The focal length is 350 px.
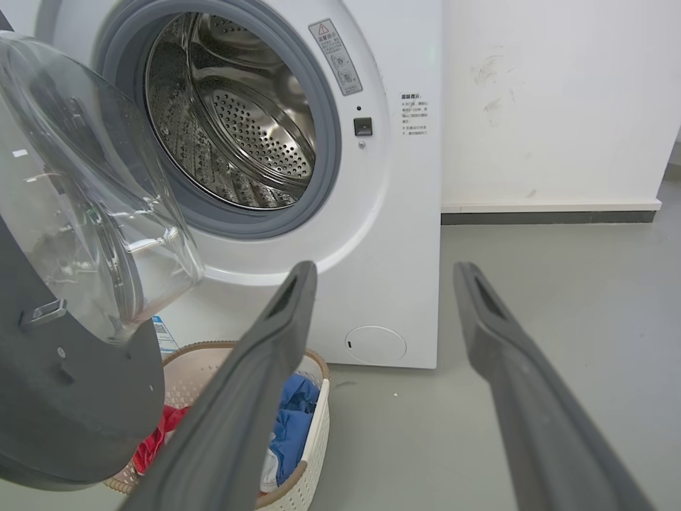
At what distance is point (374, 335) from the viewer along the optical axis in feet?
2.061

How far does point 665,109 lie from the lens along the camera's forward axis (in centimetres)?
79.5

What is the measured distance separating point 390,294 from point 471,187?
0.619m

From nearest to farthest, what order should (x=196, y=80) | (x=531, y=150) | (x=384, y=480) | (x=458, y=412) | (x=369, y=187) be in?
1. (x=369, y=187)
2. (x=384, y=480)
3. (x=458, y=412)
4. (x=196, y=80)
5. (x=531, y=150)

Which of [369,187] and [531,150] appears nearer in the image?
[369,187]

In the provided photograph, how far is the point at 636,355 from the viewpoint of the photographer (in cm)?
62.5

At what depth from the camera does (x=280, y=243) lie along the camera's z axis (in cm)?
56.8

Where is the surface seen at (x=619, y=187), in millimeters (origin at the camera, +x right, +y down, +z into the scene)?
(806, -197, 928)

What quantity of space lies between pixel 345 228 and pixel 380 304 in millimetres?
145

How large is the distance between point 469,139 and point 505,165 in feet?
0.428

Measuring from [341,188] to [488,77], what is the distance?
631 millimetres

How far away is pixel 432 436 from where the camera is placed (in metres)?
0.579

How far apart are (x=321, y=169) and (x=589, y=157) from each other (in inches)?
33.37

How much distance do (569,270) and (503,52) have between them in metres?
0.575

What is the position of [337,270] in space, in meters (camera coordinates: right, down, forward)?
(-0.006, 0.024, 0.555)

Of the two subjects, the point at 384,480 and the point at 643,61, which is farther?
the point at 643,61

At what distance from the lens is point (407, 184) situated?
444 millimetres

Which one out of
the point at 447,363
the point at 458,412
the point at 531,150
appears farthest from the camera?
the point at 531,150

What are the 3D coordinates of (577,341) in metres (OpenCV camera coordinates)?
(0.490, 0.179, 0.681)

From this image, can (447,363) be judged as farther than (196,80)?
No

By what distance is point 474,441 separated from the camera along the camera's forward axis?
56.0 cm

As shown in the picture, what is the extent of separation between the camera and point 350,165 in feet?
1.536

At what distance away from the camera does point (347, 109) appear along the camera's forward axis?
16.85 inches
